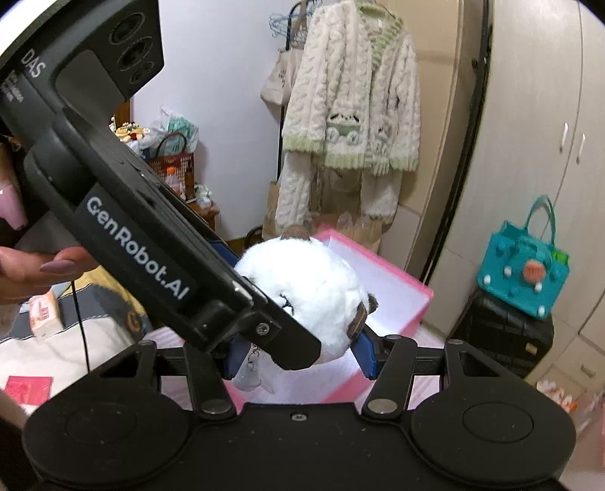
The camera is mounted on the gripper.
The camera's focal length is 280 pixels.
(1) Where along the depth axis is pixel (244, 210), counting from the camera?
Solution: approximately 152.8 centimeters
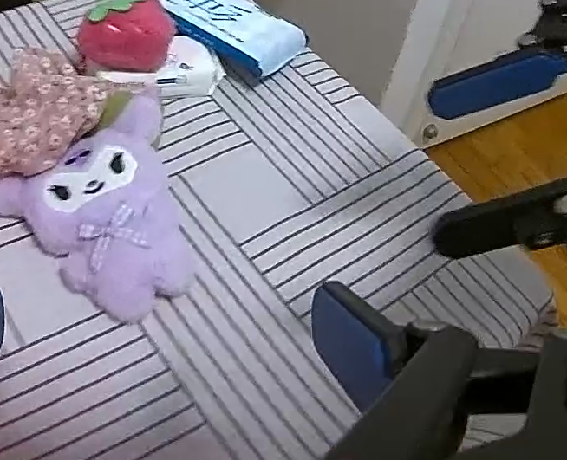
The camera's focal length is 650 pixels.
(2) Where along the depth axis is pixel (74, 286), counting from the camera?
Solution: approximately 30.0 centimeters
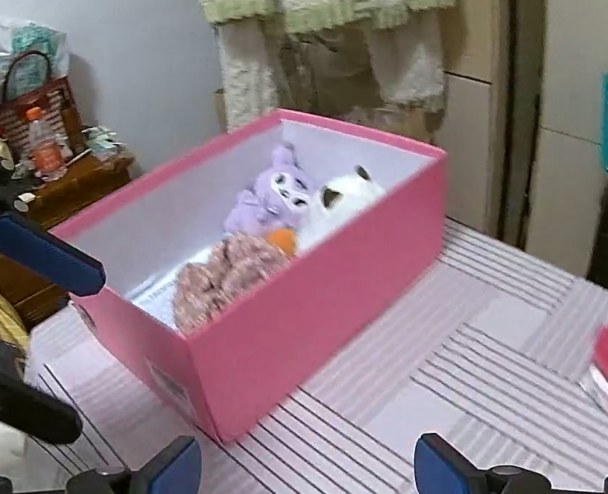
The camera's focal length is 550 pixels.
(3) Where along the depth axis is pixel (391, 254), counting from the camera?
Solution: approximately 42.1 centimeters
